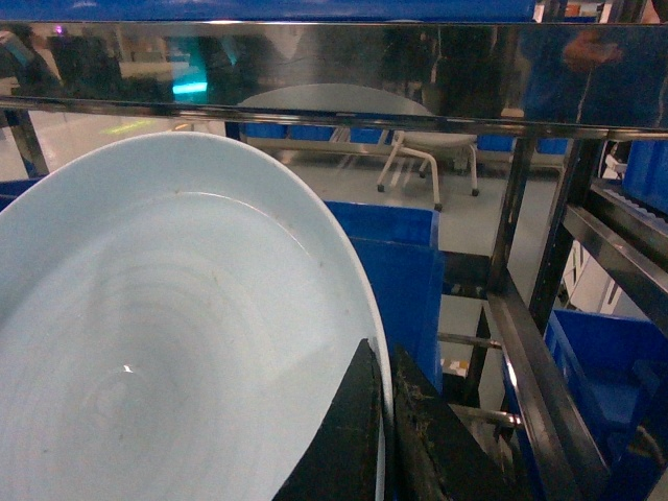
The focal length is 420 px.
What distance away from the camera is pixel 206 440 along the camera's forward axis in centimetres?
11.4

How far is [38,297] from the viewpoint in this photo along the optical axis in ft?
0.469

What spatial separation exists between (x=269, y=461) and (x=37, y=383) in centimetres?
8.6

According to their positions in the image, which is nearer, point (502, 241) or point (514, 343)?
point (514, 343)

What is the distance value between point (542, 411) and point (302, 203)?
0.575 m

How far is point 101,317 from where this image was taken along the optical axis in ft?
0.456

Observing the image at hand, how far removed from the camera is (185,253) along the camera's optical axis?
0.136 metres

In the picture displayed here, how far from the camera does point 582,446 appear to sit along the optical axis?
0.470 meters

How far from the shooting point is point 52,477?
123mm

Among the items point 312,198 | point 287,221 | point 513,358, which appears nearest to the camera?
point 312,198

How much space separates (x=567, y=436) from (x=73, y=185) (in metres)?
0.562

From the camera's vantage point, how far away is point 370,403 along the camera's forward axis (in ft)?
0.252

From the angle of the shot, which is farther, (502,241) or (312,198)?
(502,241)

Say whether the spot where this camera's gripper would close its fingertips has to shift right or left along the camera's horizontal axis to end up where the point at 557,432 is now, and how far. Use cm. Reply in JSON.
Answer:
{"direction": "right", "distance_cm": 25.9}

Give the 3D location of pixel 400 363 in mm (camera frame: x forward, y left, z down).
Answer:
(87, -12, 21)

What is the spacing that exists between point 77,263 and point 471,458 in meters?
0.139

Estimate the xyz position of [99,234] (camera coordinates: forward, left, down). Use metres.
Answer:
(0.144, 0.083, -0.009)

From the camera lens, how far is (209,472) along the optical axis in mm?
110

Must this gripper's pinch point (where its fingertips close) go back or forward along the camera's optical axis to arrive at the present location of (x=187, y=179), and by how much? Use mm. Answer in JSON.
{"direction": "forward", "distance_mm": 34}

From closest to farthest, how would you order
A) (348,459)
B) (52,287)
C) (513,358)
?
(348,459)
(52,287)
(513,358)

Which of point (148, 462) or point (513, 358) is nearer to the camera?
point (148, 462)

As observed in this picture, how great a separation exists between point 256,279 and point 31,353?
0.083 meters

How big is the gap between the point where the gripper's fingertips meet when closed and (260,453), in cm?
4.1

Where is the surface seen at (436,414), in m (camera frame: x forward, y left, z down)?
(0.074, -0.017, 0.028)

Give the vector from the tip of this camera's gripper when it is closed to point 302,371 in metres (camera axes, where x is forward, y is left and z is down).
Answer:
(0.009, 0.019, 0.006)

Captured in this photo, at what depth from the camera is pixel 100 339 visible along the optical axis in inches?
5.39

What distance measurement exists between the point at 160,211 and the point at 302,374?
7.5cm
